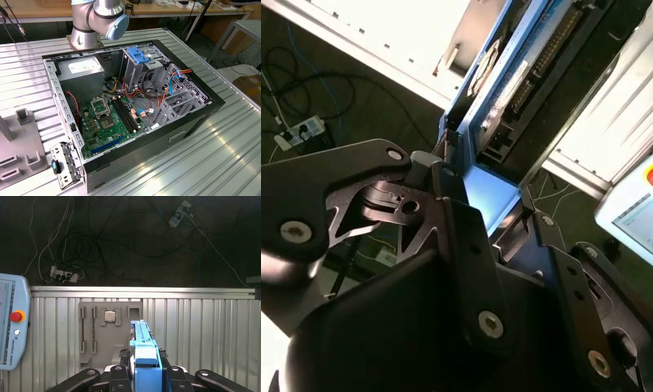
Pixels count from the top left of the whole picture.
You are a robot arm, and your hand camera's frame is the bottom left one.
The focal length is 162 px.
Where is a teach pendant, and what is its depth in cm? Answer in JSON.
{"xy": [12, 332], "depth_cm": 48.8}
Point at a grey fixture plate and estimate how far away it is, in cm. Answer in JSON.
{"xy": [107, 331], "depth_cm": 52.0}
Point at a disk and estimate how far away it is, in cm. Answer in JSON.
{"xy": [143, 356], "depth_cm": 12.5}
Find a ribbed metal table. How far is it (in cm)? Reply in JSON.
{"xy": [204, 331], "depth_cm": 53.4}
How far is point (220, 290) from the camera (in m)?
0.53
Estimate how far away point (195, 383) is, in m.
0.11
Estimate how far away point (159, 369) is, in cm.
12.0
